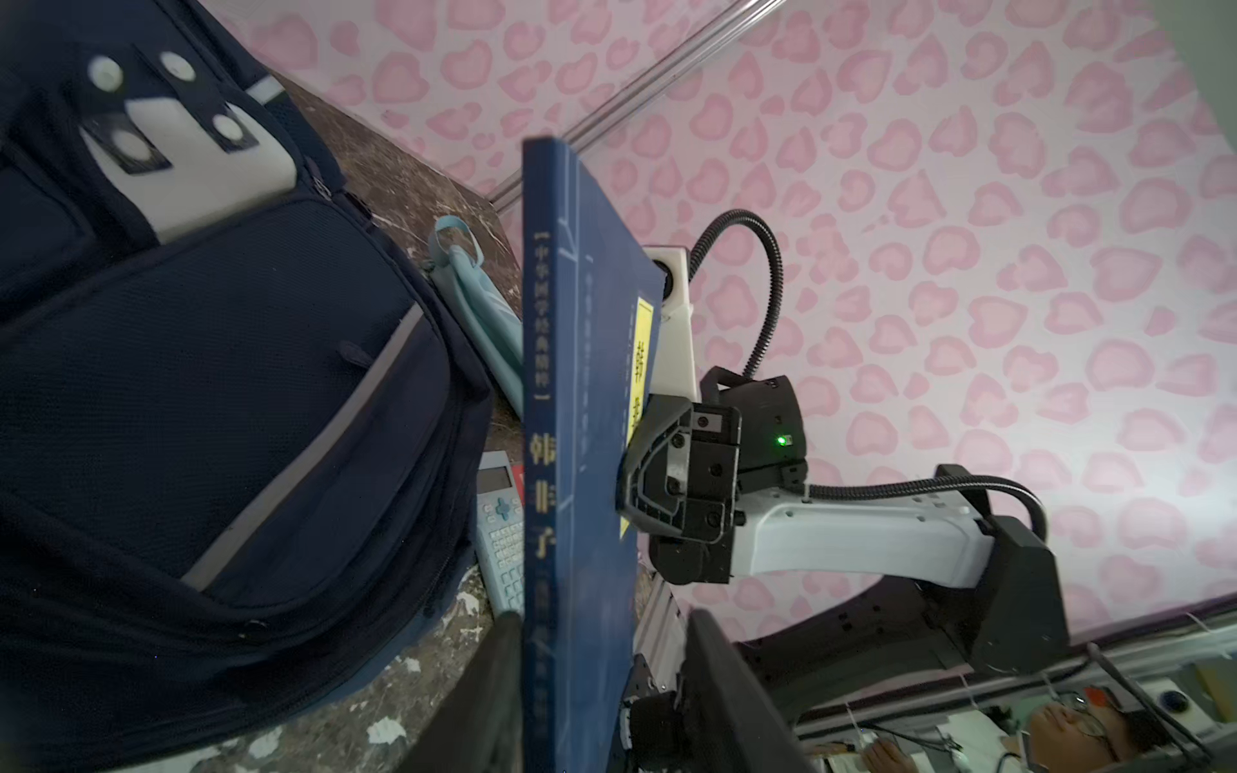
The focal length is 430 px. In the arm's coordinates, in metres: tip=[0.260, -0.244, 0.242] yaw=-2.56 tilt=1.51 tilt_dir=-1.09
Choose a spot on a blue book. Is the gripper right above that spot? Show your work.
Blue book: pixel (590, 275)
Where the gripper would land: (579, 643)
Error right in the picture: about -0.054 m, after correcting for the viewing angle (in raw pixels, the point is right of the landing spot)
Error up in the picture: about 0.040 m
Picture right, in the arm's axes = (cos(yaw), sin(yaw)) = (cos(-2.56), sin(-2.56)) = (-0.836, -0.549)
Picture up, in the arm's axes = (-sin(yaw), cos(yaw)) = (0.549, -0.836)
Move = error right * picture right + error up * picture up = -0.054 * (-0.836, -0.549) + 0.040 * (0.549, -0.836) = (0.067, -0.004) m
Target = tip + move = (0.260, -0.244) + (0.067, -0.004) = (0.327, -0.248) m
Distance to move = sqrt(0.067^2 + (-0.004)^2) = 0.067 m
Lined up (within 0.02 m)? 0.067 >= 0.02, so no
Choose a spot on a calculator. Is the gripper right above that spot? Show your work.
Calculator: pixel (500, 511)
Where the gripper would land: (579, 643)
Error right in the picture: about 0.152 m, after correcting for the viewing angle (in raw pixels, the point is left of the landing spot)
Error up in the picture: about 0.249 m
Picture right, in the arm's axes = (cos(yaw), sin(yaw)) = (cos(-2.56), sin(-2.56)) = (-0.836, -0.549)
Picture up, in the arm's axes = (-sin(yaw), cos(yaw)) = (0.549, -0.836)
Move = error right * picture right + error up * picture up = 0.152 * (-0.836, -0.549) + 0.249 * (0.549, -0.836) = (0.010, -0.292) m
Target = tip + move = (0.260, -0.244) + (0.010, -0.292) = (0.270, -0.536) m
Distance to move = sqrt(0.010^2 + (-0.292)^2) = 0.292 m
Lined up (within 0.02 m)? 0.292 >= 0.02, so no
